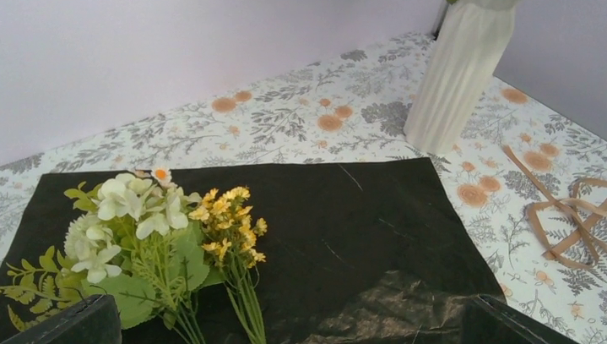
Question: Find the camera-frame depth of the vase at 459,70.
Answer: About 0.473 meters from the camera.

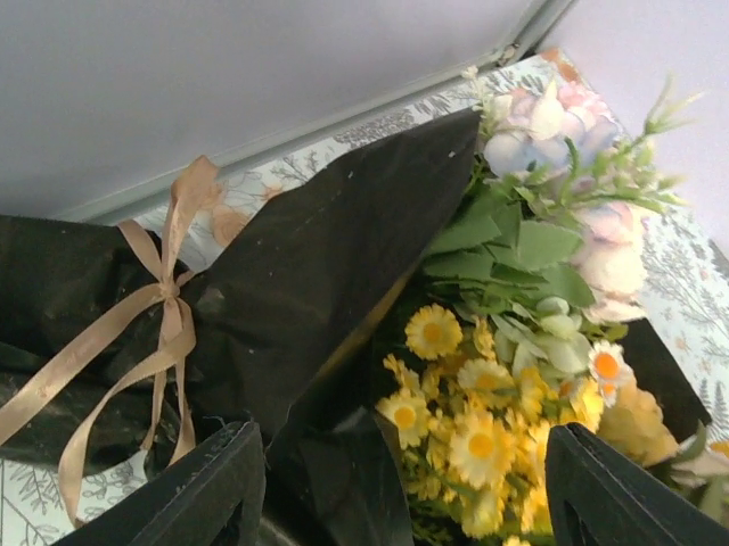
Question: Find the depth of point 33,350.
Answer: About 0.219 meters from the camera.

